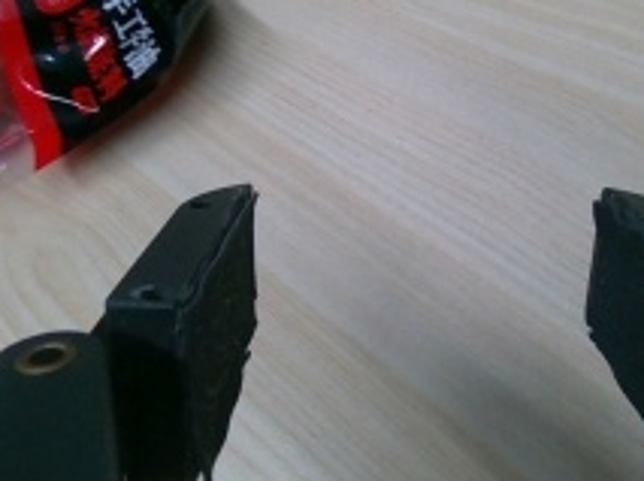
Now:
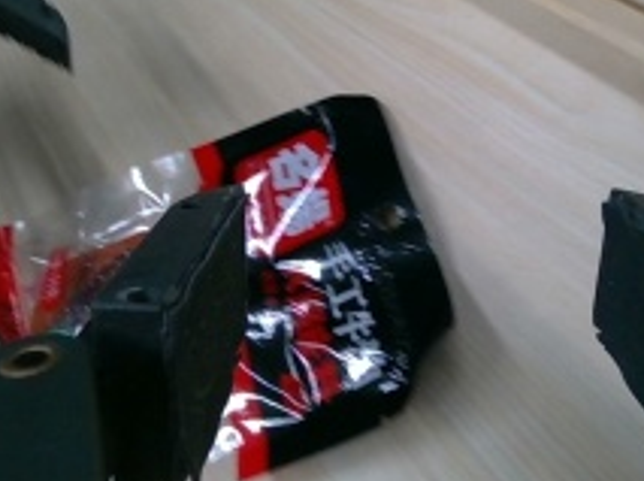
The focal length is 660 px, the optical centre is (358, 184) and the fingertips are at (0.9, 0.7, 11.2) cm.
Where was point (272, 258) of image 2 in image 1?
[61, 12]
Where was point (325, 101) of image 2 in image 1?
out of view
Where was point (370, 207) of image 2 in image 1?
out of view
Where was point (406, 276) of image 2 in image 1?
out of view
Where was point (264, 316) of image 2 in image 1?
[54, 52]
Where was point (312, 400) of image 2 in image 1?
[100, 100]
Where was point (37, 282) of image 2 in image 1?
out of view
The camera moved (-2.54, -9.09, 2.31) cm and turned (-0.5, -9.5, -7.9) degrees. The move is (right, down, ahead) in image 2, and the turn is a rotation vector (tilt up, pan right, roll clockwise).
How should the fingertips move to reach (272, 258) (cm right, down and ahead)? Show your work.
In image 1: (61, 12)
Lens distortion: small
Without the rotation = (61, 12) rotated by (0.5, 9.5, 7.9) degrees = (208, -15)
Disparity in y = -15 − 258 = -273 px
Pixels from centre = -15 − 184 = -199 px
Depth = (focal length × move down − pixels from centre × move ahead) ÷ disparity = (660 × (-9.09) − (-199) × 2.31) ÷ (-273) = (-5999.4 − (-459.69)) ÷ (-273) = -5539.71 ÷ (-273) = 20.3 cm
Right of the camera = (x − centre x) × depth ÷ focal length = (272 − 358) × 20.3 ÷ 660 = -2.6 cm
Down from the camera = (y − centre y) × depth ÷ focal length = (258 − 184) × 20.3 ÷ 660 = 2.3 cm
From the fingertips = (right, down, depth) − fingertips = (-2.6, 2.3, 20.3) − (0.9, 0.7, 11.2) = (-3.5, 1.6, 9.1) cm
Between the fingers? no
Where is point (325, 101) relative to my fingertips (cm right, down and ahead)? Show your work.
In image 1: out of view, so can't triangulate
Depth by eye ≈ 23.2 cm
Right of the camera = (x − centre x) × depth ÷ focal length = (325 − 358) × 23.2 ÷ 660 = -1.2 cm
Down from the camera = (y − centre y) × depth ÷ focal length = (101 − 184) × 23.2 ÷ 660 = -2.9 cm
From the fingertips = (right, down, depth) − fingertips = (-1.2, -2.9, 23.2) − (0.9, 0.7, 11.2) = (-2.1, -3.6, 12.0) cm
Between the fingers? no
